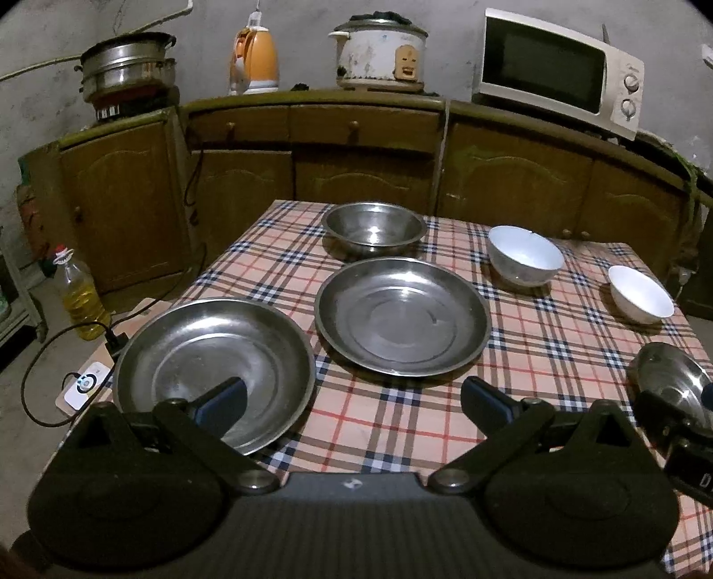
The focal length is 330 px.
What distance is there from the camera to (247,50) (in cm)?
70.8

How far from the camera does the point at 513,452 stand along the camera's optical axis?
0.068 meters

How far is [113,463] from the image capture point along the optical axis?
0.052m

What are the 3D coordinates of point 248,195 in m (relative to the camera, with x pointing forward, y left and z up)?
(0.893, 0.309, 0.316)

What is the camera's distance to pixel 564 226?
0.699 meters

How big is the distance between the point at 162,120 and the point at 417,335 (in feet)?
3.099

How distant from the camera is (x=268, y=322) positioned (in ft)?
1.197

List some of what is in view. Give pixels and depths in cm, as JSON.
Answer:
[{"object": "steel bowl", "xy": [373, 227], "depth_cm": 56.0}, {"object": "oil bottle", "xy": [80, 299], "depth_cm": 83.6}, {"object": "power block", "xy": [85, 383], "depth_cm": 39.7}]

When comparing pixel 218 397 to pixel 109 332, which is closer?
pixel 218 397

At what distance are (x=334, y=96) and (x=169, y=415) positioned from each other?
796 millimetres

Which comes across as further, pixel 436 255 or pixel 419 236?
pixel 436 255

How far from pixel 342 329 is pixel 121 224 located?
0.922m

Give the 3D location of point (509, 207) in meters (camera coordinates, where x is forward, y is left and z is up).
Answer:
(0.725, -0.375, 0.236)

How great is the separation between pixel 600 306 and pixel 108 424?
2.009 feet

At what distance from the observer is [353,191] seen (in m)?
0.822

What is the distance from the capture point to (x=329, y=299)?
0.406m

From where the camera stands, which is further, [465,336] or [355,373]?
[465,336]

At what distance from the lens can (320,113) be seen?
0.699 metres
